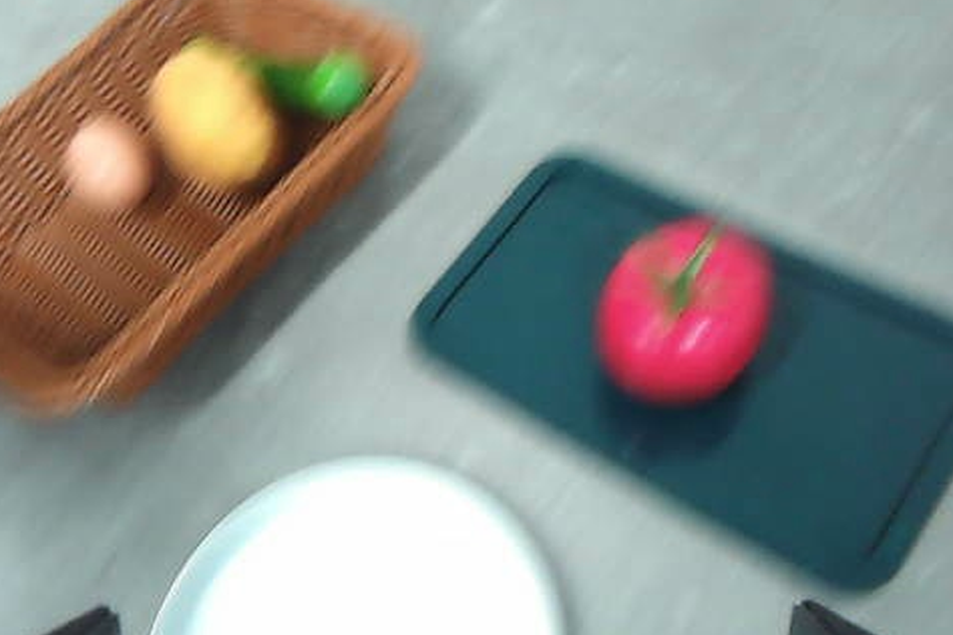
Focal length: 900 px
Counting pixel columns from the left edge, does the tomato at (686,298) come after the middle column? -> Yes.
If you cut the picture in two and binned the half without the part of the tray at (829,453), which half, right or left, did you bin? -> Left.
